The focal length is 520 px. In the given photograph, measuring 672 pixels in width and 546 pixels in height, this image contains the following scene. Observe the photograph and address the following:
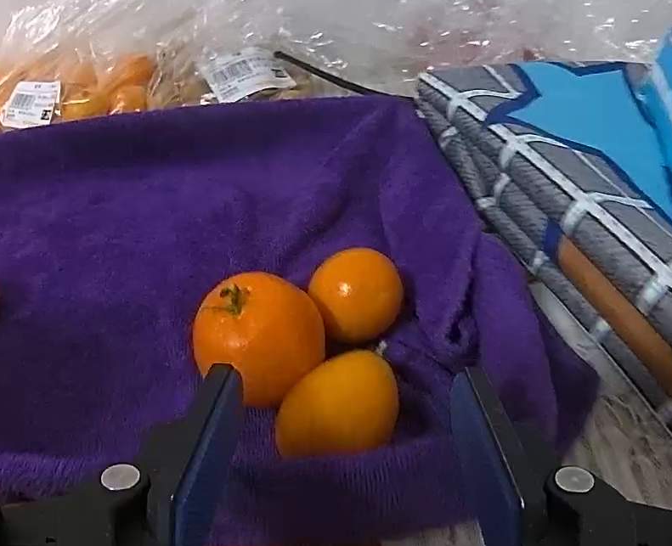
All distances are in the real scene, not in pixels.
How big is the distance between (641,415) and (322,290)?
126 millimetres

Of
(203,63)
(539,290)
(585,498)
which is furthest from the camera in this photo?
(203,63)

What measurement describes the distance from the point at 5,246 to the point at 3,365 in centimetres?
8.1

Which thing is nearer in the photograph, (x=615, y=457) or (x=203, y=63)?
(x=615, y=457)

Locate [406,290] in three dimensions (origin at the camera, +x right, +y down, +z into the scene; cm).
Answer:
(2.7, 0.7, 19.7)

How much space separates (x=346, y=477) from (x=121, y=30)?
0.349 meters

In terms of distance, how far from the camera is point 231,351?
150 mm

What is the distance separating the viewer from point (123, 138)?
26.5 cm

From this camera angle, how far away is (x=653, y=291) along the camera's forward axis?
0.501 ft

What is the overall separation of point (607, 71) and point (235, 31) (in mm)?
249

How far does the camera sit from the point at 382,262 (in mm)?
177

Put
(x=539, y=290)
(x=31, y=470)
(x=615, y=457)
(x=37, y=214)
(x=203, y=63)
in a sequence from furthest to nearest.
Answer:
(x=203, y=63) → (x=37, y=214) → (x=539, y=290) → (x=615, y=457) → (x=31, y=470)

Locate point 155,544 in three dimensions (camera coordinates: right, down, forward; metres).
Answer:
(-0.026, 0.039, 0.065)

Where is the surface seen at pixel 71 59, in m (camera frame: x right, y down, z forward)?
(-0.193, -0.151, 0.321)

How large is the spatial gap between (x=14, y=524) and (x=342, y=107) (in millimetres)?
245

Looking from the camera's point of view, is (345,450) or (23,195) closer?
(345,450)

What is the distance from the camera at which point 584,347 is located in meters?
0.190

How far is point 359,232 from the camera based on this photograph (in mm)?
230

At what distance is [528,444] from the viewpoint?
0.086 m

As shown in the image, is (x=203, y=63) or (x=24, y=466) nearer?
(x=24, y=466)

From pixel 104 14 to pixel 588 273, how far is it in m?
0.369

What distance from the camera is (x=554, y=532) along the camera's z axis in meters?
0.068

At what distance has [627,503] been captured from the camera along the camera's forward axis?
68mm
